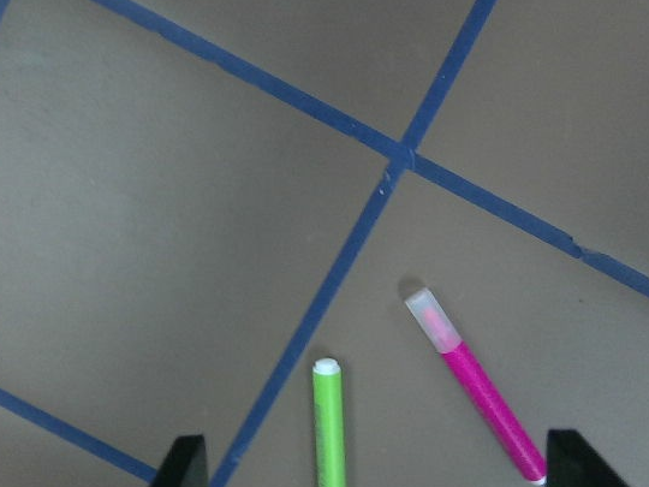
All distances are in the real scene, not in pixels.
The vector from pixel (320, 483) to pixel (535, 379) has a length of 14 centimeters.
In this image, the depth of pixel (551, 192) is roughly 31 centimeters.
The distance from pixel (624, 65) to pixel (109, 385) is 34 centimeters.
From the lens, pixel (100, 437) is about 34 centimeters away.
